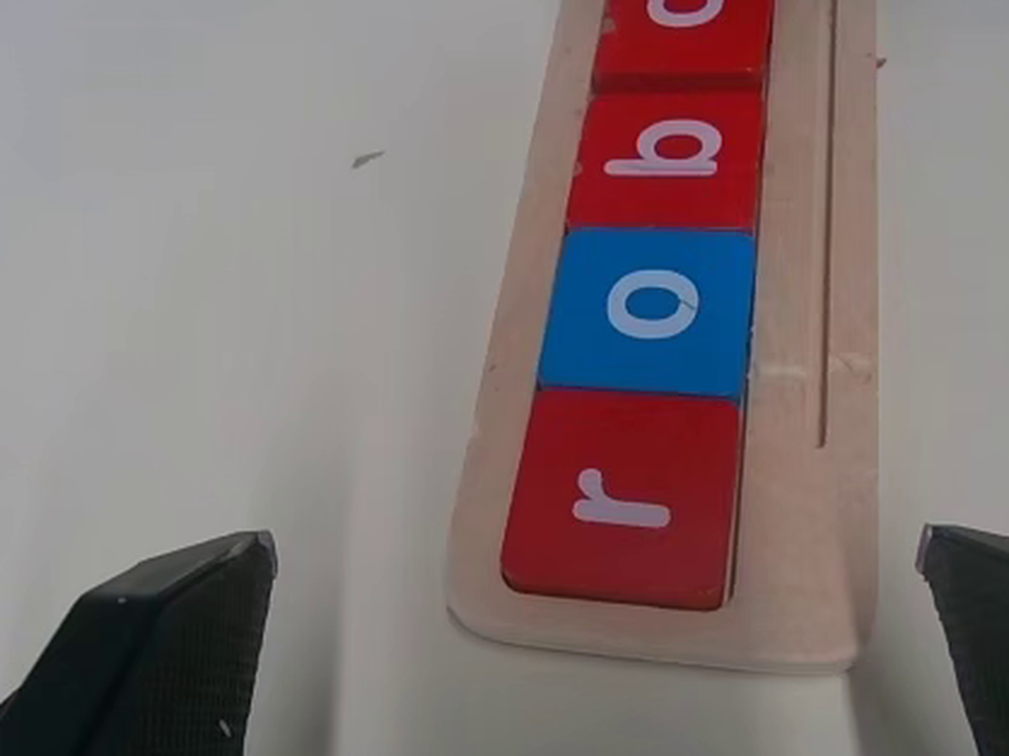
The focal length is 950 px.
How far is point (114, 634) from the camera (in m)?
0.073
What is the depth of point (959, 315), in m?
0.138
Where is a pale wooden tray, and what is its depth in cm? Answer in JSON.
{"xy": [795, 614], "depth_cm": 11.6}
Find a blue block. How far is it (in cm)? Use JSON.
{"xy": [650, 305], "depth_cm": 13.4}
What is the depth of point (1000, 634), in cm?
9.9
